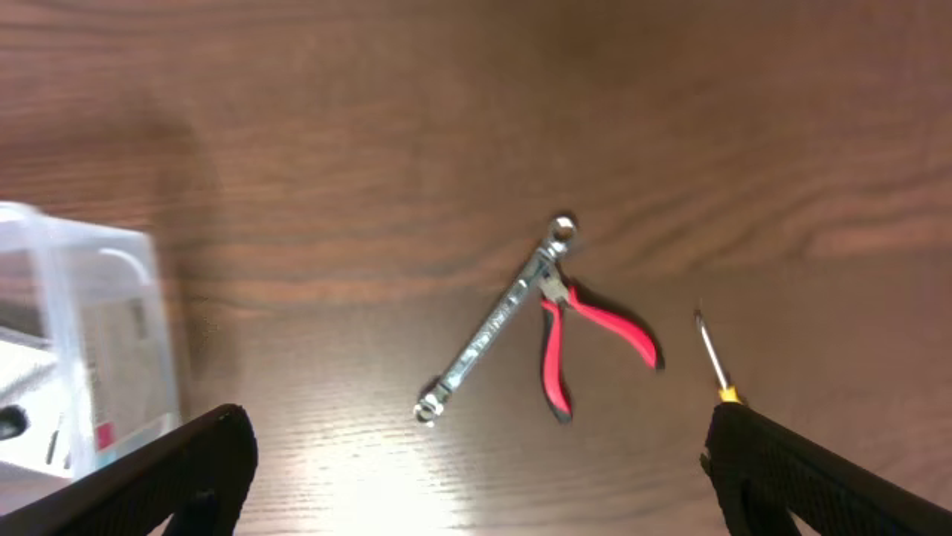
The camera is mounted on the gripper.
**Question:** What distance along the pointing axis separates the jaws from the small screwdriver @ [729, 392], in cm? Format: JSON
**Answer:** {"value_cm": 18.4}

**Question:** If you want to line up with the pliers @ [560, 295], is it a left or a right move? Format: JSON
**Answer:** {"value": "right"}

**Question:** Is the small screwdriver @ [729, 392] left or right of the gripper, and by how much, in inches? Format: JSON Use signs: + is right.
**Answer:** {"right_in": 6.7}

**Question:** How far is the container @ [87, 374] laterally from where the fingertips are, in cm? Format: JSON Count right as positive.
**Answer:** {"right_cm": -19.7}

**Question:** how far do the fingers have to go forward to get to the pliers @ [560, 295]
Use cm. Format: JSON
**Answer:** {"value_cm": 20.4}

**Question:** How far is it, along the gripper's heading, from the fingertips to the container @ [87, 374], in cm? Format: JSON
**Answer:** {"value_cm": 12.5}

